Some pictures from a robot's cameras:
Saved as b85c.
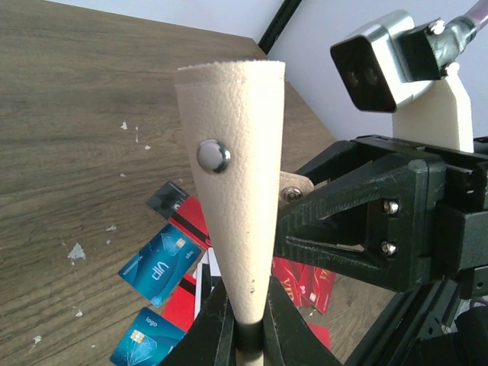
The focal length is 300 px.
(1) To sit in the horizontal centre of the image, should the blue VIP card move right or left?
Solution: right
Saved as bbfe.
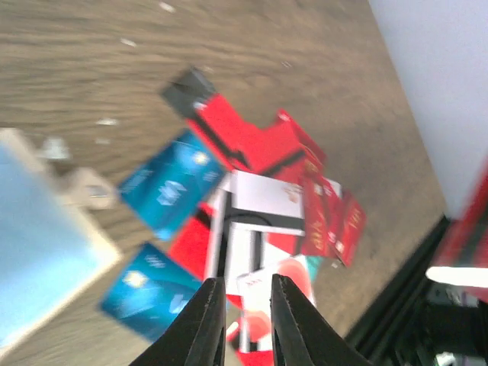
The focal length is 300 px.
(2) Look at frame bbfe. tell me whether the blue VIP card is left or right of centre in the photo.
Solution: left
